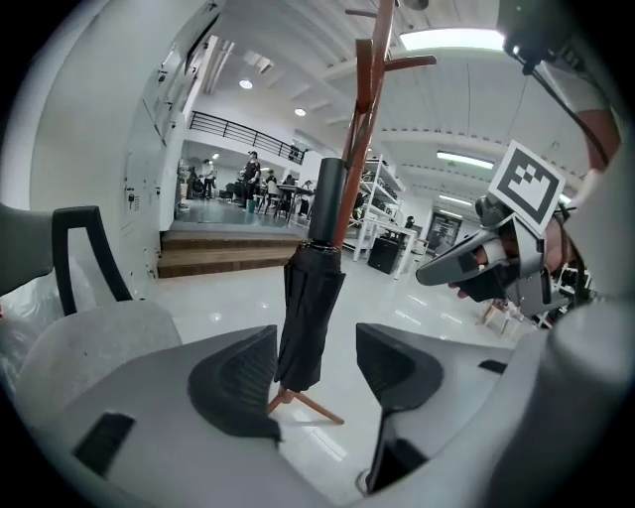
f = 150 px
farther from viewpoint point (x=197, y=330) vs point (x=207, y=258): point (x=207, y=258)
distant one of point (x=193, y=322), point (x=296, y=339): point (x=193, y=322)
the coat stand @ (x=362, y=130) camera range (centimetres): 15.2
